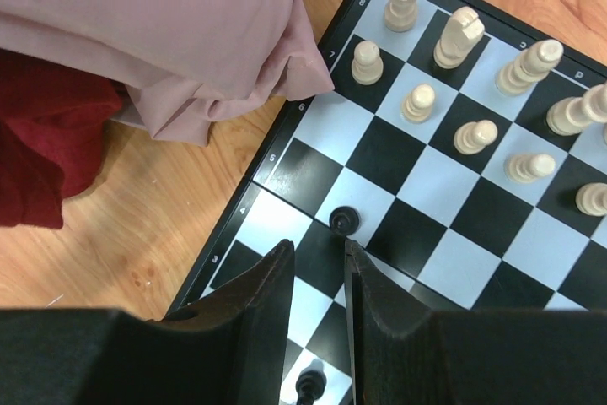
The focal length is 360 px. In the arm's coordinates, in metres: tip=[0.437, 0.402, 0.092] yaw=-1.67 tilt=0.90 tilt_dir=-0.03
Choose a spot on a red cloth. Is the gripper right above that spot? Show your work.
Red cloth: at (49, 103)
Where the gripper would land: (329, 239)
Offset right in the image ≈ -0.099 m
Offset up in the image ≈ 0.054 m
Image right, in the arm's axes = (cos(yaw), sin(yaw)) = (cos(-1.67), sin(-1.67)) = (-0.099, -0.995)
Image up, in the arm's axes = (-sin(yaw), cos(yaw)) = (0.995, -0.099)
Move = offset right · image right + offset up · image up = -0.099 · (-0.099, -0.995) + 0.054 · (0.995, -0.099) = (0.064, 0.093) m
Target = tip + move = (0.437, 0.402) + (0.064, 0.093) = (0.501, 0.495) m
Distance to move = √(0.064² + 0.093²) = 0.113 m
Lined up (within 0.02 m)? 0.113 ≥ 0.02, so no
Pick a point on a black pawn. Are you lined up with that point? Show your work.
Black pawn: at (345, 221)
Where the gripper would land: (329, 239)
Offset right in the image ≈ 0.009 m
Offset up in the image ≈ 0.010 m
Image right, in the arm's axes = (cos(yaw), sin(yaw)) = (cos(-1.67), sin(-1.67)) = (-0.099, -0.995)
Image up, in the arm's axes = (-sin(yaw), cos(yaw)) = (0.995, -0.099)
Move = offset right · image right + offset up · image up = 0.009 · (-0.099, -0.995) + 0.010 · (0.995, -0.099) = (0.009, -0.010) m
Target = tip + move = (0.437, 0.402) + (0.009, -0.010) = (0.446, 0.392) m
Distance to move = √(0.009² + (-0.010)²) = 0.013 m
Lined up (within 0.02 m)? 0.013 < 0.02, so yes
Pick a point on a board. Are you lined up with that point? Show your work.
Board: at (484, 240)
Where the gripper would land: (329, 239)
Offset right in the image ≈ 0.081 m
Offset up in the image ≈ 0.000 m
Image right, in the arm's axes = (cos(yaw), sin(yaw)) = (cos(-1.67), sin(-1.67)) = (-0.099, -0.995)
Image up, in the arm's axes = (-sin(yaw), cos(yaw)) = (0.995, -0.099)
Move = offset right · image right + offset up · image up = 0.081 · (-0.099, -0.995) + 0.000 · (0.995, -0.099) = (-0.008, -0.081) m
Target = tip + move = (0.437, 0.402) + (-0.008, -0.081) = (0.429, 0.321) m
Distance to move = √((-0.008)² + (-0.081)²) = 0.081 m
Lined up (within 0.02 m)? 0.081 ≥ 0.02, so no
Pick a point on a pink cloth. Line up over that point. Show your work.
Pink cloth: at (203, 55)
Where the gripper would land: (329, 239)
Offset right in the image ≈ -0.029 m
Offset up in the image ≈ 0.061 m
Image right, in the arm's axes = (cos(yaw), sin(yaw)) = (cos(-1.67), sin(-1.67)) = (-0.099, -0.995)
Image up, in the arm's axes = (-sin(yaw), cos(yaw)) = (0.995, -0.099)
Move = offset right · image right + offset up · image up = -0.029 · (-0.099, -0.995) + 0.061 · (0.995, -0.099) = (0.064, 0.023) m
Target = tip + move = (0.437, 0.402) + (0.064, 0.023) = (0.501, 0.425) m
Distance to move = √(0.064² + 0.023²) = 0.068 m
Already lined up (within 0.02 m)? 0.068 ≥ 0.02, so no
